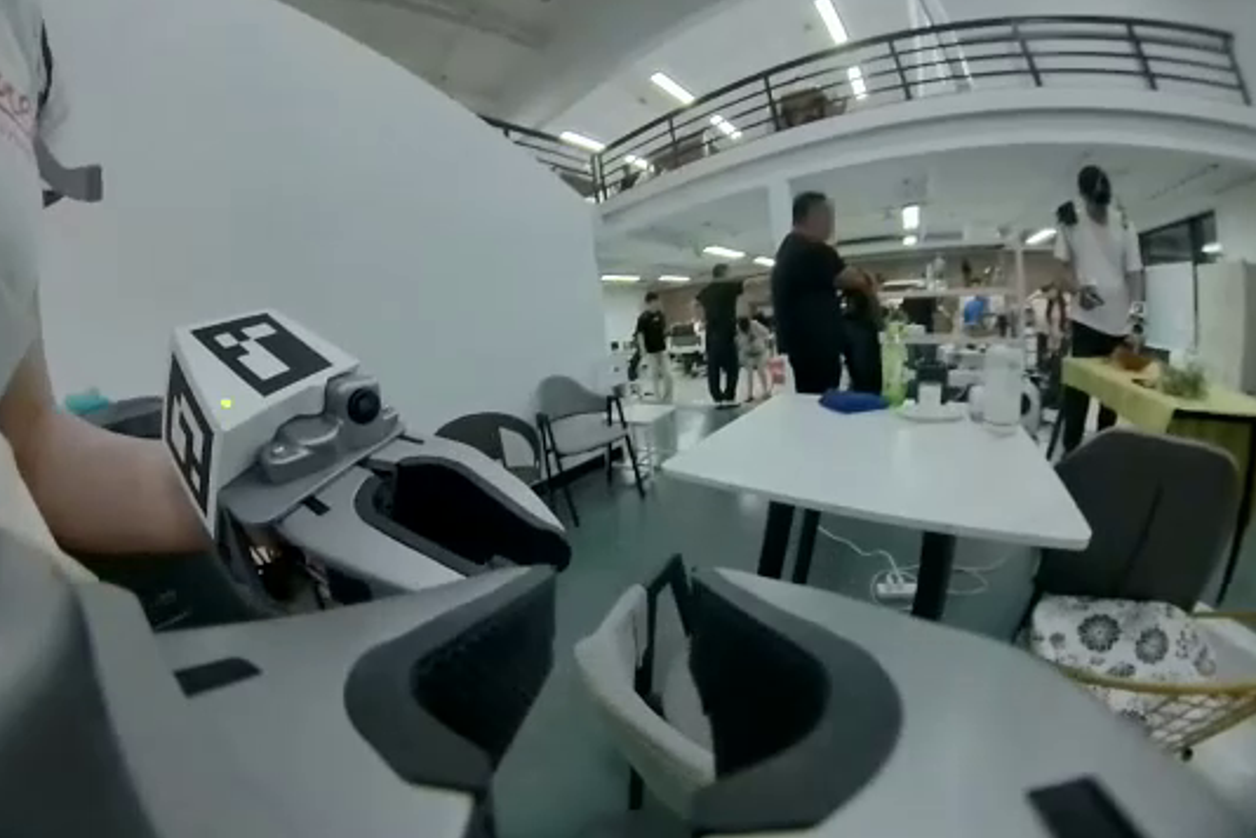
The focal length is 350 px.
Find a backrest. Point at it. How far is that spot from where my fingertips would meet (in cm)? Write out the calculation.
Where the fingertips would meet: pixel (590, 560), depth ≈ 10.7 cm
Backrest: pixel (563, 396), depth ≈ 218.5 cm
Forward = object depth - fingertip depth = 218.5 - 10.7 = 207.8 cm
Right of the fingertips ≈ -29.8 cm
Down from the fingertips ≈ -3.6 cm
Distance = √(forward² + right² + down²) = √(207.8² + (-29.8)² + (-3.6)²) = 210.0 cm
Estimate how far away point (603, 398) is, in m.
2.224
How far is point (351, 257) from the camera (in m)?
1.312
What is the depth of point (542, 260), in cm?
219.1
